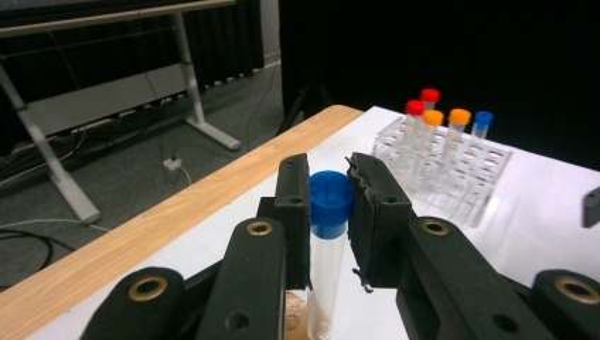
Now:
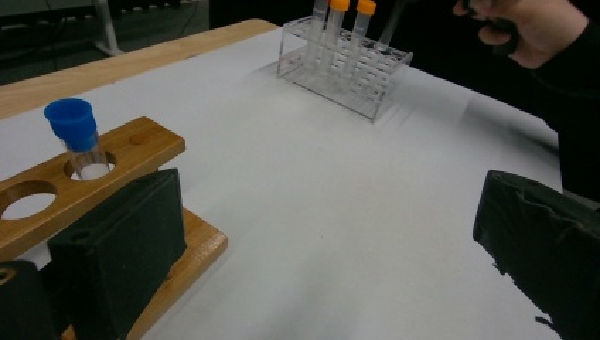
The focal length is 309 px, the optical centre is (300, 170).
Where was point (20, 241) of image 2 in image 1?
out of view
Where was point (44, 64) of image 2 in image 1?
[149, 142]
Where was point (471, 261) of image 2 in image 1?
out of view
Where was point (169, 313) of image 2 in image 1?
out of view
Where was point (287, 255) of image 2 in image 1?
out of view
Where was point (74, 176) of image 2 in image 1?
out of view
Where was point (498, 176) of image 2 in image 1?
on the gripper
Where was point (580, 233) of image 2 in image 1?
on the gripper
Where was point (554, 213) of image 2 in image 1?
on the gripper
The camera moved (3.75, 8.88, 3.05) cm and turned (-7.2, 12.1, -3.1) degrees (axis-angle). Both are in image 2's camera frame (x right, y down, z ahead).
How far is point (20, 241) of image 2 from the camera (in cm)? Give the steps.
In image 1: out of view, so can't triangulate
Depth ≈ 12.2 cm
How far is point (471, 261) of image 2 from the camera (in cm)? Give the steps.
In image 1: out of view, so can't triangulate
Depth ≈ 25.8 cm
